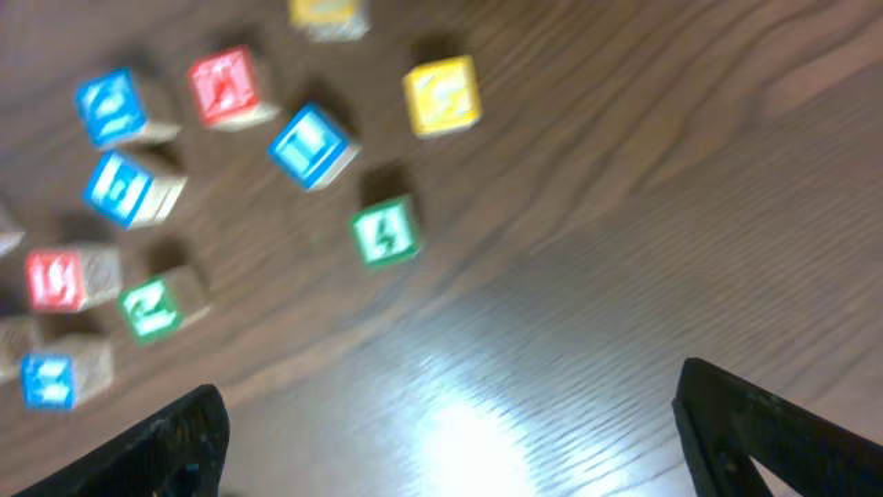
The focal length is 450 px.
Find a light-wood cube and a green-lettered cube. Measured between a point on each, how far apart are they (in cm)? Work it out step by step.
Light-wood cube: at (75, 271), depth ≈ 24.7 cm
Green-lettered cube: at (384, 222), depth ≈ 23.4 cm
Offset across the image ≈ 17.6 cm
Depth offset = 24.7 - 23.4 = 1.3 cm
Distance = √(offset across the image² + depth offset²) = √(17.6² + 1.3²) = 17.6 cm
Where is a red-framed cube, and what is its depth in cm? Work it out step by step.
Pixel: (228, 80)
Opposite edges: (197, 102), (266, 79)
Apparent size = √((266 - 197)² + (102 - 79)²) = 73 px
True size ≈ 3.7 cm
Depth = focal length × true size / apparent size = 450 × 3.7 / 73 = 22.8 cm
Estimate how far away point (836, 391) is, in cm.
26.7
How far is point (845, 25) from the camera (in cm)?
23.6
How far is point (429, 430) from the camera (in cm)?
28.5
